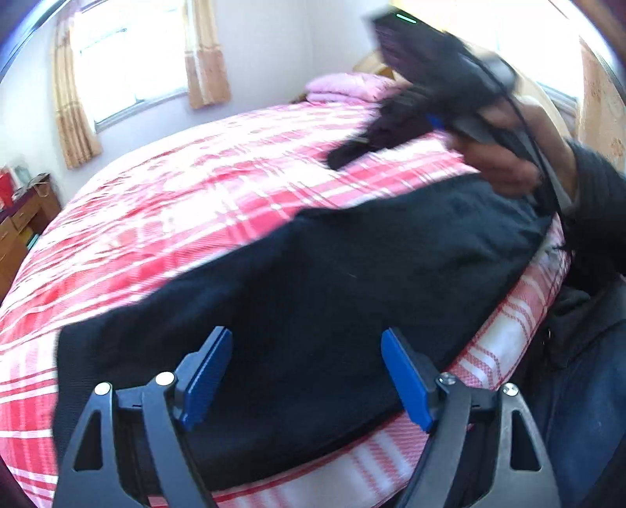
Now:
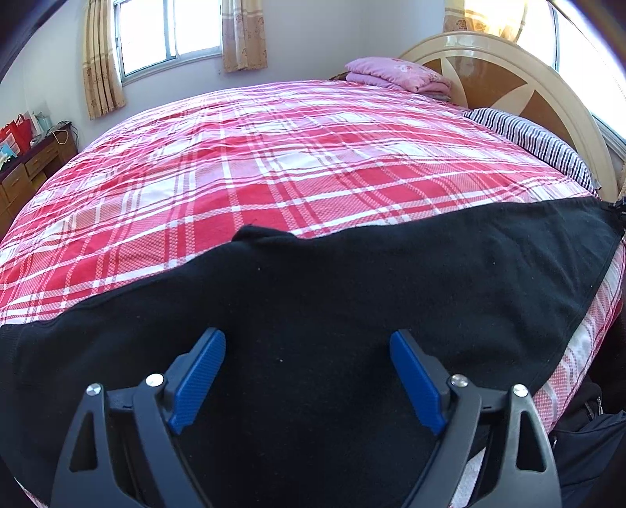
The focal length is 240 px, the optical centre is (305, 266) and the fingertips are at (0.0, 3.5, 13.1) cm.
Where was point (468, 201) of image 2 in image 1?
[433, 179]
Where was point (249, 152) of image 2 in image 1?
[262, 171]
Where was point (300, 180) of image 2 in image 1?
[312, 186]
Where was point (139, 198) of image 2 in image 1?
[180, 214]
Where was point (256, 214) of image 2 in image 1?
[292, 208]
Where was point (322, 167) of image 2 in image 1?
[323, 174]
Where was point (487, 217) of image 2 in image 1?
[451, 186]
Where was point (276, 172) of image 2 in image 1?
[292, 182]
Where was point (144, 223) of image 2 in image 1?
[198, 228]
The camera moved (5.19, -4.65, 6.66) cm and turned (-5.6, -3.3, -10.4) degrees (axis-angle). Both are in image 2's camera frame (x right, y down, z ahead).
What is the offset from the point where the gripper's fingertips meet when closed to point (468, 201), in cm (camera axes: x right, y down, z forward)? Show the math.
Same point in image 1: (433, 179)
Lens distortion: large, but it mostly cancels out here
Corrected for the turn = (433, 179) rotated by (5.6, 3.3, 10.4) degrees = (474, 176)
Parallax in y = 176 - 201 = -25 px
Pixels from centre = 176 - 266 = -90 px
Depth = (focal length × move down - pixels from centre × move ahead) / parallax = (240 × (-4.65) - (-90) × 6.66) / (-25) = (-1116 - (-599.4)) / (-25) = -516.6 / (-25) = 20.7 cm
Right of the camera ≈ 17.5 cm
Down from the camera ≈ -7.0 cm
Offset = (right, down, depth) - fingertips = (17.5, -7.0, 20.7) - (0.0, 3.5, 13.1) = (17.5, -10.5, 7.6) cm
Between the fingers? no
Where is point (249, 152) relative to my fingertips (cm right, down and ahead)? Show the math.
Same point in image 1: (262, 171)
Lens distortion: too large to triangulate
Estimated depth ≈ 26.6 cm
Right of the camera ≈ -7.0 cm
Down from the camera ≈ -14.1 cm
Offset = (right, down, depth) - fingertips = (-7.0, -14.1, 26.6) - (0.0, 3.5, 13.1) = (-7.0, -17.6, 13.5) cm
Between the fingers? no
